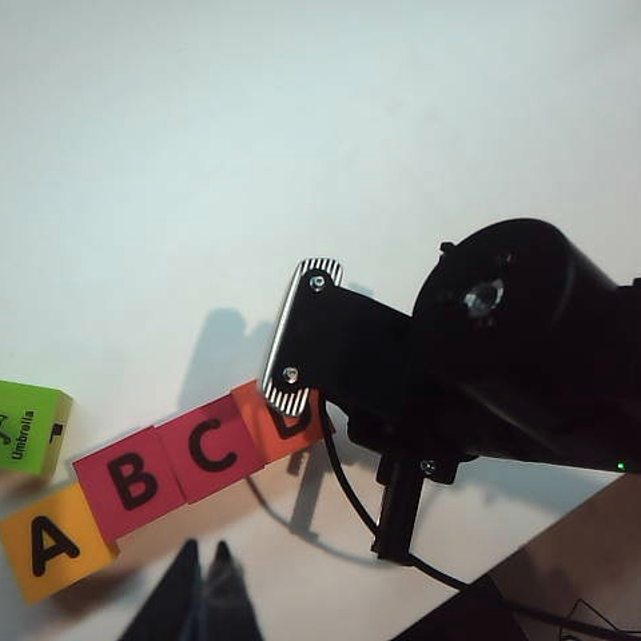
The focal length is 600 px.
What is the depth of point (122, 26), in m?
0.483
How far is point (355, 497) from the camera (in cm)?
38.5
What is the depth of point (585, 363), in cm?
18.5
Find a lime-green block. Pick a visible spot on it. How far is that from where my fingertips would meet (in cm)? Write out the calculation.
Where the fingertips would meet: pixel (204, 565), depth ≈ 9.5 cm
Lime-green block: pixel (12, 425), depth ≈ 35.6 cm
Forward = object depth - fingertip depth = 35.6 - 9.5 = 26.1 cm
Right of the fingertips ≈ -13.7 cm
Down from the fingertips ≈ 2.2 cm
Straight-line distance = sqrt(forward^2 + right^2 + down^2) = sqrt(26.1^2 + (-13.7)^2 + 2.2^2) = 29.6 cm
